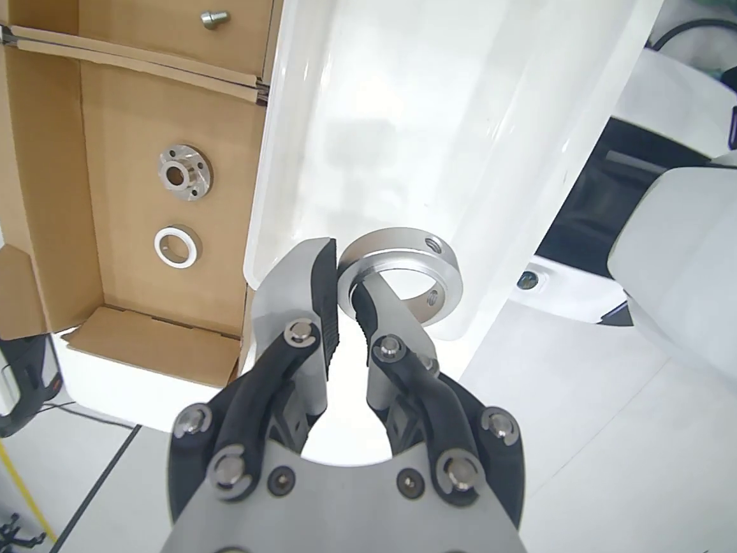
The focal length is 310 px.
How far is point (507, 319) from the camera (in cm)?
116.2
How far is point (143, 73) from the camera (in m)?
0.273
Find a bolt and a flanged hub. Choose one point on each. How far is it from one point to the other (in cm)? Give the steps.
Bolt: at (213, 20), depth ≈ 24.6 cm
Flanged hub: at (185, 171), depth ≈ 29.4 cm
Gap across the image ≈ 12.3 cm
Depth gap = 29.4 − 24.6 = 4.8 cm
Total distance = √(gap across the image² + depth gap²) = √(12.3² + 4.8²) = 13.2 cm
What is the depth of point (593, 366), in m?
1.272
